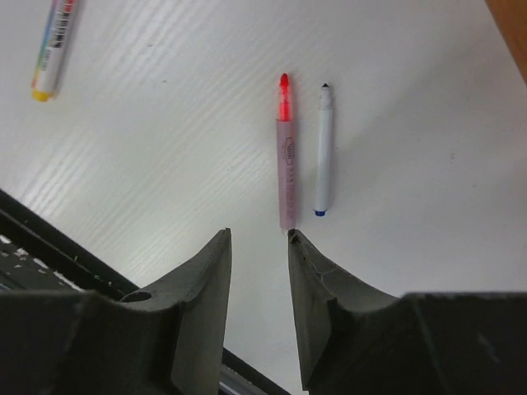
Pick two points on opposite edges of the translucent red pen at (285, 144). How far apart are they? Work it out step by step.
Physical span ≈ 10.3 cm
Edges: (285, 74), (287, 230)
Span in the image = sqrt((287 - 285)^2 + (230 - 74)^2) = 156 px
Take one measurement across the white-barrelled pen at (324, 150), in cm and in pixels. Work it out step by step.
Physical span ≈ 8.2 cm
Edges: (321, 216), (327, 85)
Span in the image = sqrt((327 - 321)^2 + (216 - 85)^2) = 131 px
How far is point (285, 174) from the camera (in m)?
0.20
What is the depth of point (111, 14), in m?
0.18
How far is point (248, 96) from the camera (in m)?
0.19
